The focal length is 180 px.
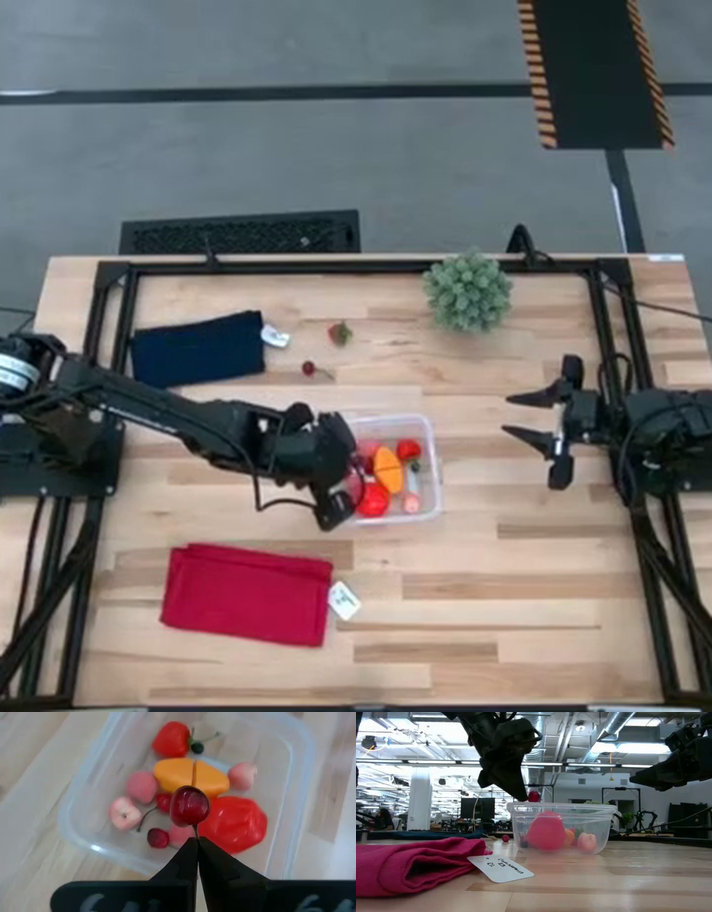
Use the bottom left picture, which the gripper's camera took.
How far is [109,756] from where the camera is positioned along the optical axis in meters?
0.202

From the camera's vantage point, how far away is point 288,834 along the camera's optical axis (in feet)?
0.703

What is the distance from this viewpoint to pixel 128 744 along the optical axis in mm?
208

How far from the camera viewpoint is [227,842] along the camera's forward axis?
14.8cm

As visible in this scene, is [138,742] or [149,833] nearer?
[149,833]

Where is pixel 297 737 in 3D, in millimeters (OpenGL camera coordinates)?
(163, 106, -248)

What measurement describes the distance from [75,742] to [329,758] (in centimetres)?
32.8

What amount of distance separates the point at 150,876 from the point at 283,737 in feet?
0.815

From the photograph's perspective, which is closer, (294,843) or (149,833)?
(149,833)

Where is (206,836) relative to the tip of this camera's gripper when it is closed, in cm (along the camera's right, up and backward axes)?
(1.3, -0.1, -4.7)

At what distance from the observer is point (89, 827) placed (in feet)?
0.600

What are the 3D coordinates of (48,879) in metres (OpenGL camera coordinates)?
(-0.124, -0.061, -0.168)

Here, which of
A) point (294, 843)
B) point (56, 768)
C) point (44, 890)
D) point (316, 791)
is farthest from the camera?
point (316, 791)

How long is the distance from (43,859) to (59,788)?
2.87 inches

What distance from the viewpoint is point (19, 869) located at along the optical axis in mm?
166

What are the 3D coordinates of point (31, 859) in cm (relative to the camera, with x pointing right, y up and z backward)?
(-14.1, -4.4, -16.9)

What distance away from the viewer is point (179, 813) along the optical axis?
95mm

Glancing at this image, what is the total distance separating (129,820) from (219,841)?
83mm

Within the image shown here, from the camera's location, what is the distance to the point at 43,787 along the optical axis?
185 millimetres

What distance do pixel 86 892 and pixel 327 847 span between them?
0.272 metres

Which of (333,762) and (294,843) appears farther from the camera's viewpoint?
(333,762)

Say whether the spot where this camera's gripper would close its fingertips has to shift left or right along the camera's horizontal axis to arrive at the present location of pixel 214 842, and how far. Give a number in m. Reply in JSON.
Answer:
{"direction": "right", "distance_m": 0.020}

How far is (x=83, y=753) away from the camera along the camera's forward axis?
19.8 cm

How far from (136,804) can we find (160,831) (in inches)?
1.46

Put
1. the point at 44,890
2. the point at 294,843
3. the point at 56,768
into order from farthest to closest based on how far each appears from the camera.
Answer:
the point at 294,843
the point at 56,768
the point at 44,890

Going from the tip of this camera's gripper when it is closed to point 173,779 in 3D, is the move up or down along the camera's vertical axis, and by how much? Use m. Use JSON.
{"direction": "up", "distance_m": 0.051}

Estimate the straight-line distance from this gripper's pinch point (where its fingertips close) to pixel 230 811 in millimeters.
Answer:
57
